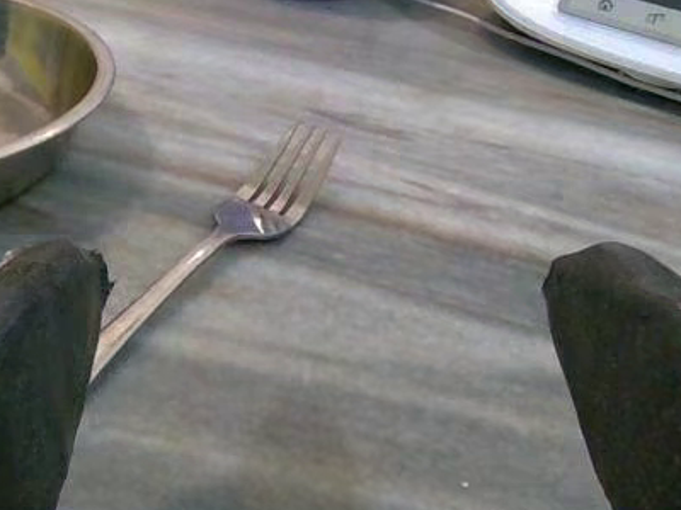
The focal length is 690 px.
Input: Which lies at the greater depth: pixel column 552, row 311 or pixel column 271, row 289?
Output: pixel column 271, row 289
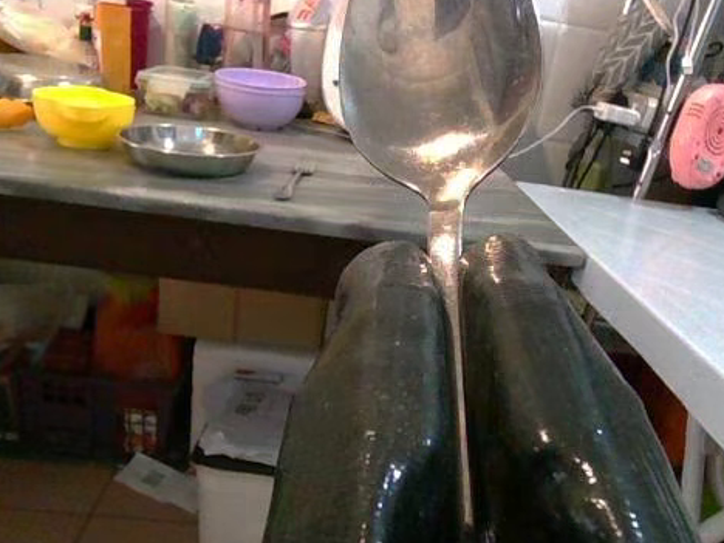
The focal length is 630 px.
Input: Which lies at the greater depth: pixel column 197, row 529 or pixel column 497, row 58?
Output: pixel column 197, row 529
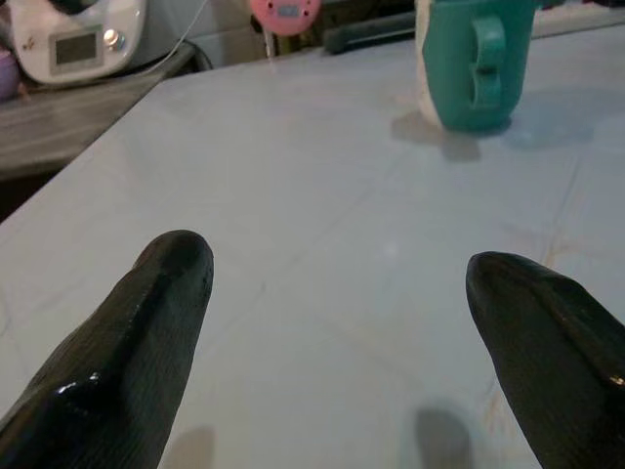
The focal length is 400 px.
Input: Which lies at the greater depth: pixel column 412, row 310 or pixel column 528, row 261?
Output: pixel column 412, row 310
